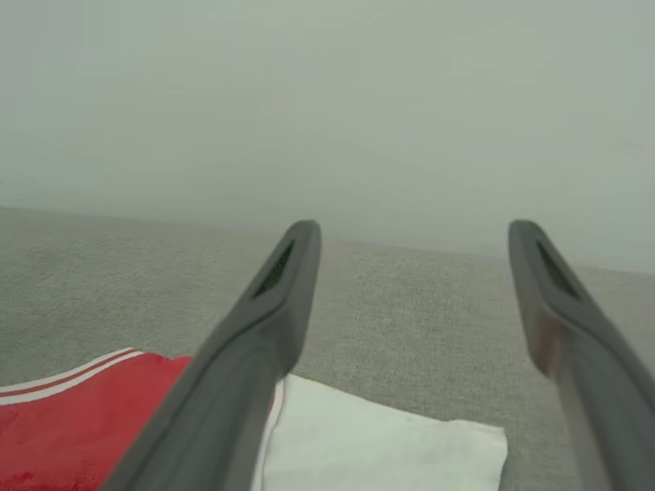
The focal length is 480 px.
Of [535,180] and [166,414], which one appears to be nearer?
[166,414]

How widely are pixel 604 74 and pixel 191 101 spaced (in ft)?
1.675

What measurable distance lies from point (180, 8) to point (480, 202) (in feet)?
1.449

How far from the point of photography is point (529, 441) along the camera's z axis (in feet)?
0.778

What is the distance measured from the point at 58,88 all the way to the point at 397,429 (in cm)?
68.4

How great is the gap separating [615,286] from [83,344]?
0.394 metres

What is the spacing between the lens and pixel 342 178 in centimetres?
62.5

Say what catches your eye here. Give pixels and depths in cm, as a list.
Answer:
- pale wall (410, 9): 50.1 cm

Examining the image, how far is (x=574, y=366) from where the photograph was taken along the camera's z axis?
6.9cm

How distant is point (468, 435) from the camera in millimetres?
238

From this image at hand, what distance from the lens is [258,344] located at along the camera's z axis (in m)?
0.081

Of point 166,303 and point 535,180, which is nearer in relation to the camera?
point 166,303

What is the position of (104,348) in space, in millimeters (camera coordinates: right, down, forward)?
(-136, 63, 320)

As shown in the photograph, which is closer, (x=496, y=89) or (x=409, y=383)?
(x=409, y=383)

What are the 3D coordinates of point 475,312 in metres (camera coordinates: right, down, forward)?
(0.107, 0.049, 0.334)

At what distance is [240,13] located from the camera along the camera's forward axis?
1.858 feet

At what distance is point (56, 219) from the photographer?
51.6 cm

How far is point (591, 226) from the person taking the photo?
1.800 ft
